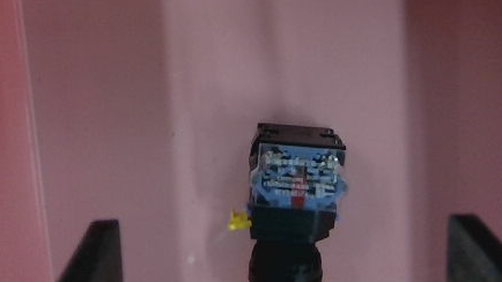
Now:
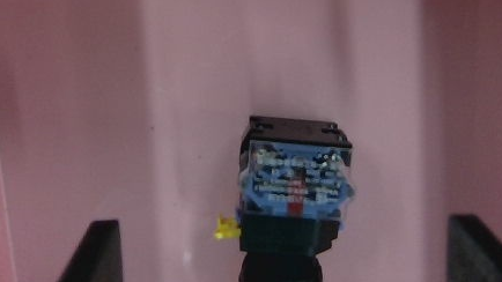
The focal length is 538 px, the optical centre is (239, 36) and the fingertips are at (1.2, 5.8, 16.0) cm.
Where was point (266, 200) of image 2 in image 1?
[273, 195]
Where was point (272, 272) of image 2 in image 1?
[278, 256]
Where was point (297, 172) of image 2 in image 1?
[299, 170]
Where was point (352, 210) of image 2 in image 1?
[346, 203]
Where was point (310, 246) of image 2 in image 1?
[311, 235]
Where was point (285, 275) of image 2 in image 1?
[289, 260]
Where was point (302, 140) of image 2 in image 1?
[303, 143]
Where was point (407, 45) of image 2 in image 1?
[393, 60]
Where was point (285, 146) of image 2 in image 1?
[289, 148]
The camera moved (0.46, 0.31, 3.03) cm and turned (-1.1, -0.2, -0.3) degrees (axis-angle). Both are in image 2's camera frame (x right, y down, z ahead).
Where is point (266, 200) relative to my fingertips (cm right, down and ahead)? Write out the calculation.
In image 1: (273, 195)
Lens distortion: small
Corrected for the turn = (273, 195) rotated by (1.1, 0.2, 0.3) degrees = (274, 184)
Parallax in y = 184 − 200 = -16 px
Pixels from centre = 184 − 36 = 148 px
Depth = (focal length × move down − pixels from centre × move ahead) / parallax = (538 × 0.31 − 148 × 3.03) / (-16) = (166.78 − 448.44) / (-16) = -281.66 / (-16) = 17.6 cm
Right of the camera = (x − centre x) × depth / focal length = (266 − 239) × 17.6 / 538 = 0.9 cm
Down from the camera = (y − centre y) × depth / focal length = (200 − 36) × 17.6 / 538 = 5.4 cm
From the fingertips = (right, down, depth) − fingertips = (0.9, 5.4, 17.6) − (1.2, 5.8, 16.0) = (-0.3, -0.4, 1.6) cm
Between the fingers? no
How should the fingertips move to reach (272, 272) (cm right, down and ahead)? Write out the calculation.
In image 1: (278, 256)
Lens distortion: small
Corrected for the turn = (278, 256) rotated by (1.1, 0.2, 0.3) degrees = (278, 244)
Parallax in y = 244 − 272 = -28 px
Pixels from centre = 244 − 36 = 208 px
Depth = (focal length × move down − pixels from centre × move ahead) / parallax = (538 × 0.31 − 208 × 3.03) / (-28) = (166.78 − 630.24) / (-28) = -463.46 / (-28) = 16.6 cm
Right of the camera = (x − centre x) × depth / focal length = (272 − 239) × 16.6 / 538 = 1.0 cm
Down from the camera = (y − centre y) × depth / focal length = (272 − 36) × 16.6 / 538 = 7.3 cm
From the fingertips = (right, down, depth) − fingertips = (1.0, 7.3, 16.6) − (1.2, 5.8, 16.0) = (-0.2, 1.5, 0.6) cm
Between the fingers? maybe
